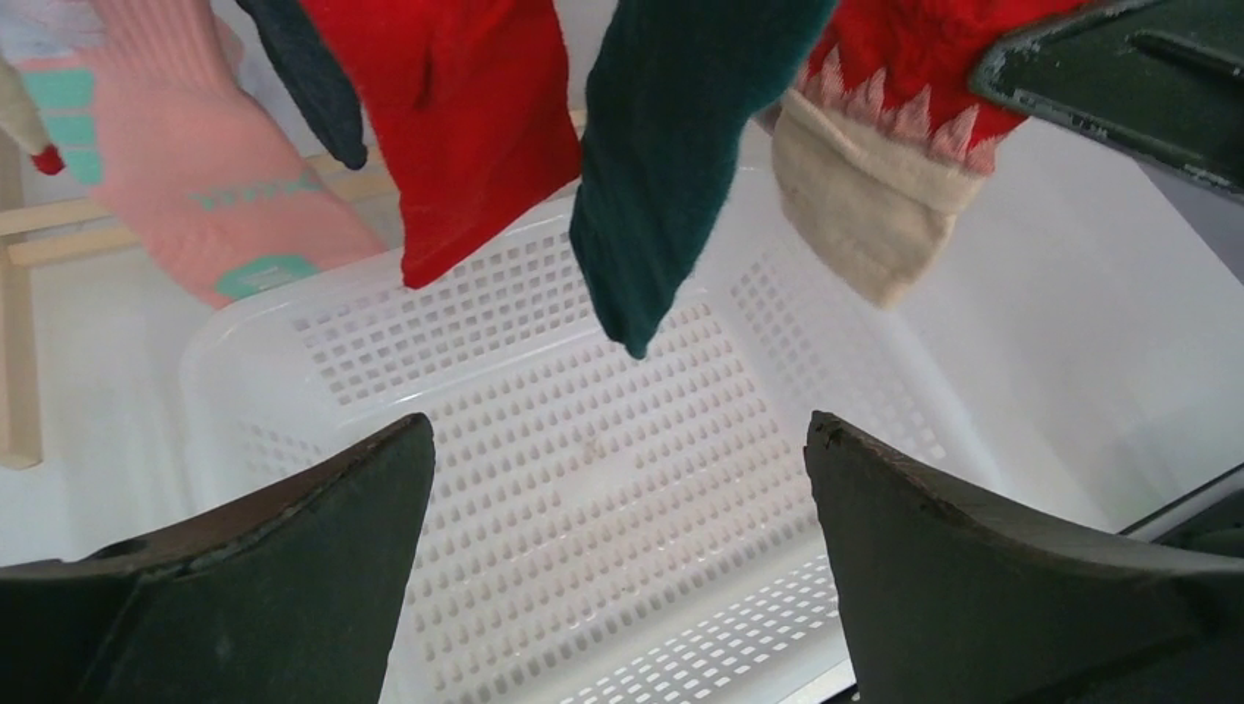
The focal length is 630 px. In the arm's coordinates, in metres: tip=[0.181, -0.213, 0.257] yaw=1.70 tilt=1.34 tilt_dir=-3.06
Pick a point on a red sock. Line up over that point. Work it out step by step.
Red sock: at (455, 66)
Going straight down, the gripper lands at: (548, 569)
Gap right in the picture ≈ -0.042 m
Gap up in the picture ≈ 0.061 m
Picture right, in the arm's axes = (cos(yaw), sin(yaw)) = (cos(1.70), sin(1.70)) = (-0.129, 0.992)
Picture up, in the arm's axes = (-sin(yaw), cos(yaw)) = (-0.992, -0.129)
Move = gap right × picture right + gap up × picture up = -0.042 × (-0.129, 0.992) + 0.061 × (-0.992, -0.129) = (-0.055, -0.050) m
Target = tip + move = (0.181, -0.213) + (-0.055, -0.050) = (0.126, -0.263) m
Distance to move = √((-0.055)² + (-0.050)²) = 0.074 m
Already lined up (within 0.02 m)? 0.074 ≥ 0.02, so no
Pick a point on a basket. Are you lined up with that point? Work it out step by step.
Basket: at (624, 583)
Going straight down, the gripper lands at: (548, 569)
Gap right in the picture ≈ 0.044 m
Gap up in the picture ≈ -0.007 m
Picture right, in the arm's axes = (cos(yaw), sin(yaw)) = (cos(1.70), sin(1.70)) = (-0.129, 0.992)
Picture up, in the arm's axes = (-sin(yaw), cos(yaw)) = (-0.992, -0.129)
Move = gap right × picture right + gap up × picture up = 0.044 × (-0.129, 0.992) + (-0.007) × (-0.992, -0.129) = (0.001, 0.045) m
Target = tip + move = (0.181, -0.213) + (0.001, 0.045) = (0.182, -0.168) m
Distance to move = √(0.001² + 0.045²) = 0.045 m
Lined up (within 0.02 m)? 0.045 ≥ 0.02, so no
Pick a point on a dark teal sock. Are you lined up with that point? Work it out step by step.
Dark teal sock: at (701, 57)
Going straight down, the gripper lands at: (548, 569)
Gap right in the picture ≈ 0.010 m
Gap up in the picture ≈ 0.066 m
Picture right, in the arm's axes = (cos(yaw), sin(yaw)) = (cos(1.70), sin(1.70)) = (-0.129, 0.992)
Picture up, in the arm's axes = (-sin(yaw), cos(yaw)) = (-0.992, -0.129)
Move = gap right × picture right + gap up × picture up = 0.010 × (-0.129, 0.992) + 0.066 × (-0.992, -0.129) = (-0.067, 0.001) m
Target = tip + move = (0.181, -0.213) + (-0.067, 0.001) = (0.114, -0.212) m
Distance to move = √((-0.067)² + 0.001²) = 0.067 m
Lined up (within 0.02 m)? 0.067 ≥ 0.02, so no
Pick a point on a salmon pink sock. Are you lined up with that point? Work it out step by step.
Salmon pink sock: at (184, 157)
Going straight down, the gripper lands at: (548, 569)
Gap right in the picture ≈ -0.149 m
Gap up in the picture ≈ 0.116 m
Picture right, in the arm's axes = (cos(yaw), sin(yaw)) = (cos(1.70), sin(1.70)) = (-0.129, 0.992)
Picture up, in the arm's axes = (-sin(yaw), cos(yaw)) = (-0.992, -0.129)
Move = gap right × picture right + gap up × picture up = -0.149 × (-0.129, 0.992) + 0.116 × (-0.992, -0.129) = (-0.096, -0.163) m
Target = tip + move = (0.181, -0.213) + (-0.096, -0.163) = (0.085, -0.376) m
Distance to move = √((-0.096)² + (-0.163)²) = 0.189 m
Lined up (within 0.02 m)? 0.189 ≥ 0.02, so no
